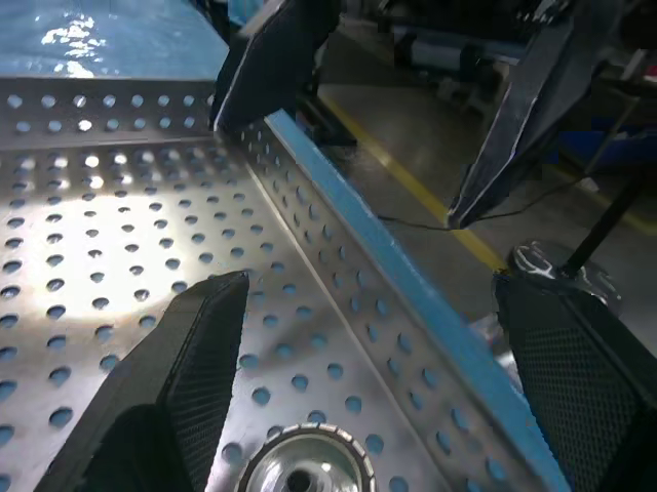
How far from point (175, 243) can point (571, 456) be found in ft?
0.574

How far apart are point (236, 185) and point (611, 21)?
187 millimetres

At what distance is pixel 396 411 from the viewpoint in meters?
0.150

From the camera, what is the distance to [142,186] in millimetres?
219

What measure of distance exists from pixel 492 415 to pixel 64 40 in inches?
15.89

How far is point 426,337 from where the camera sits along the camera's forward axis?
0.136m

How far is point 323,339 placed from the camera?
169 mm

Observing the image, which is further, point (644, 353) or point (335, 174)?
point (335, 174)

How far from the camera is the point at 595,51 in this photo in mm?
98

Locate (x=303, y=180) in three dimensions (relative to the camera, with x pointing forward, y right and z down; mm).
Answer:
(196, -12, -34)

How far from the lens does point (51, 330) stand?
149 millimetres

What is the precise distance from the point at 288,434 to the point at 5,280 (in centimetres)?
13.3

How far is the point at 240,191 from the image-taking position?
233mm

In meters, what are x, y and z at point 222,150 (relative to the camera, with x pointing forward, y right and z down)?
(0.260, -0.069, -0.066)

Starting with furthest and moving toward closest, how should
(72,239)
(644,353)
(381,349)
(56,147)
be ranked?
(56,147), (72,239), (381,349), (644,353)

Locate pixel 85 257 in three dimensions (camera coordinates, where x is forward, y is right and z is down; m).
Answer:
(0.177, -0.108, 0.003)

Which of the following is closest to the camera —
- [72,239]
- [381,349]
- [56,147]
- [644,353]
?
[644,353]

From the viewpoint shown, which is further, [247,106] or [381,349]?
[381,349]

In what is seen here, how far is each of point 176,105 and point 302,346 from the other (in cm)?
17.5

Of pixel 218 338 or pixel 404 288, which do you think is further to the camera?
pixel 404 288

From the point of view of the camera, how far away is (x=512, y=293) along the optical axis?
0.096m

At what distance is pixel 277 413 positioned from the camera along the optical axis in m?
0.142

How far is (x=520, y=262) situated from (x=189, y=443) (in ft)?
5.399
